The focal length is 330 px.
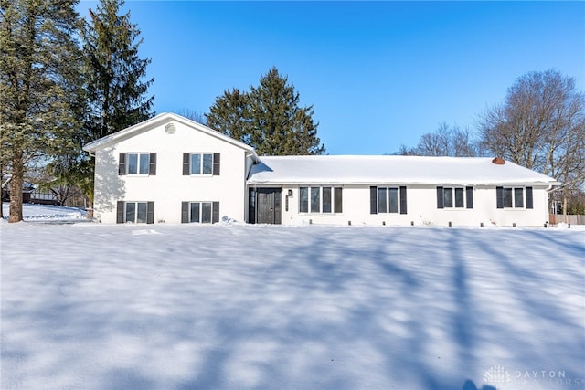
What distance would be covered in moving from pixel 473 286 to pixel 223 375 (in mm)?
3625

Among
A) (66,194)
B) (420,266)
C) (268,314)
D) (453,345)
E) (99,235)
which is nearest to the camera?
(453,345)

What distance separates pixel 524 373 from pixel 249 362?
2243 millimetres

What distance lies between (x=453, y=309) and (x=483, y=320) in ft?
1.04

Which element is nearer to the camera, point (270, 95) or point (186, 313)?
point (186, 313)

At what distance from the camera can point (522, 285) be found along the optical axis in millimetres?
4578

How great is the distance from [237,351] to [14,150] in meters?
17.8

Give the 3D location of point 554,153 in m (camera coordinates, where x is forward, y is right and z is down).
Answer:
(26.81, 21.45, -3.37)

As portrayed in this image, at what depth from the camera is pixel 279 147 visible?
3055cm

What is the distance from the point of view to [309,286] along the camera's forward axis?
4430 mm

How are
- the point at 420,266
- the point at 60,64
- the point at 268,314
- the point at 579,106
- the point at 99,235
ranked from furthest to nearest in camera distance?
the point at 579,106, the point at 60,64, the point at 99,235, the point at 420,266, the point at 268,314

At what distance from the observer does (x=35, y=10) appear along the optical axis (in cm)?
1573

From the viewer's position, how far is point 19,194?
1625 centimetres

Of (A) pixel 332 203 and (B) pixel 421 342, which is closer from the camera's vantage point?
(B) pixel 421 342

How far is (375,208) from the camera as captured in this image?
17.0m

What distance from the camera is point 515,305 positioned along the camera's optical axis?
3879mm

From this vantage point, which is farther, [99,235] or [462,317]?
[99,235]

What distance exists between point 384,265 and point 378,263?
0.13 metres

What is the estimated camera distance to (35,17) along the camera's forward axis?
15.8 m

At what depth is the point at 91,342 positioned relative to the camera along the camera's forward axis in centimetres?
295

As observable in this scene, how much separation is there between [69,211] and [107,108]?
47.9 ft

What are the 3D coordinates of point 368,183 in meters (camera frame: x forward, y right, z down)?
(16.91, 3.94, -0.61)

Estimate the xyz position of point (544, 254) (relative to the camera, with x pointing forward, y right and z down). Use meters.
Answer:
(6.40, 4.92, 1.16)
